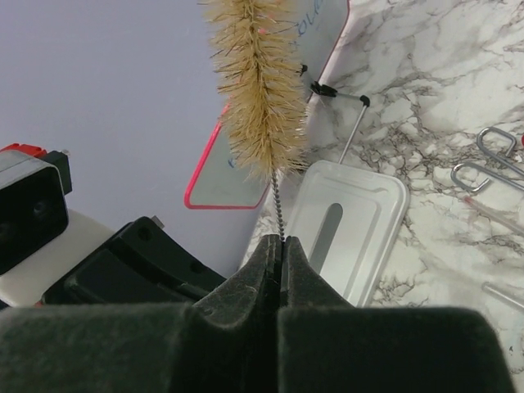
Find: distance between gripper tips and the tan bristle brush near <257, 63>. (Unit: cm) approximately 7.2 cm
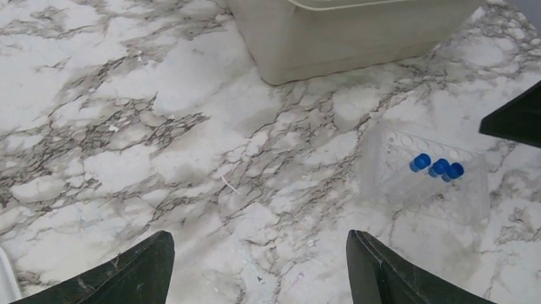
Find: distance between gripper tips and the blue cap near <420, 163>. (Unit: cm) approximately 23.3 cm
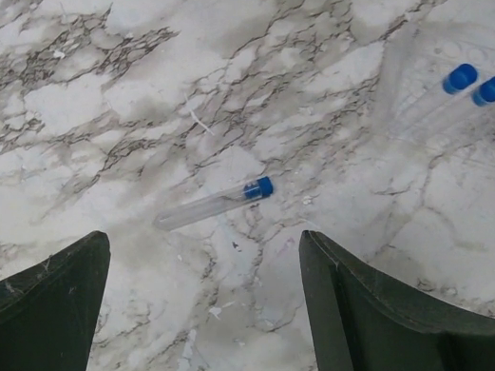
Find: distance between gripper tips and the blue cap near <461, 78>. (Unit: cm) approximately 17.8 cm
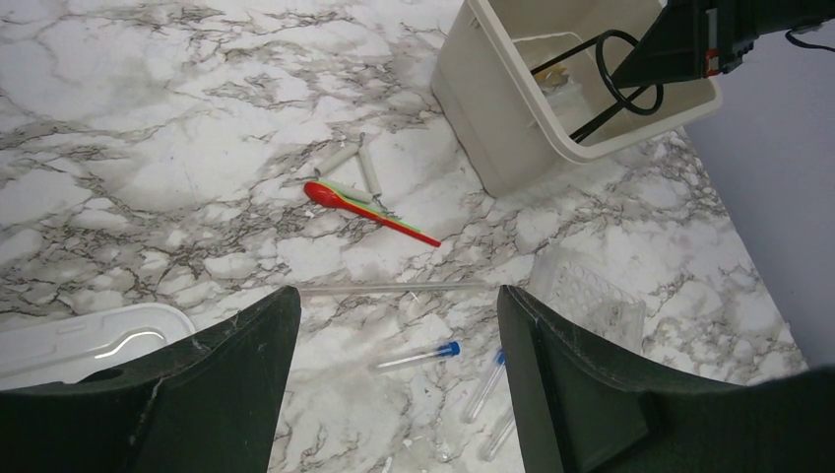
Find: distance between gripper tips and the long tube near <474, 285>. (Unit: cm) approximately 29.8 cm
